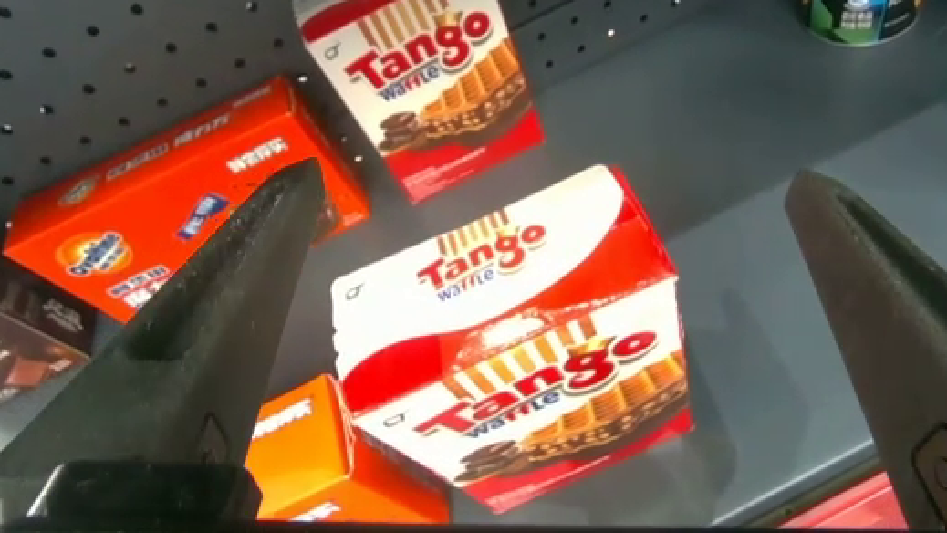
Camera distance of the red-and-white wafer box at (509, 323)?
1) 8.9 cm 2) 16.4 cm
2
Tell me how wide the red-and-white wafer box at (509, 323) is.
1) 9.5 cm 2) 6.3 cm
1
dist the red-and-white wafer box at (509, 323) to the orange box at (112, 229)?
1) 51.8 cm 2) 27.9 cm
2
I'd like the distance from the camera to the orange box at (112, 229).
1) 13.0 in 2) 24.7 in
1
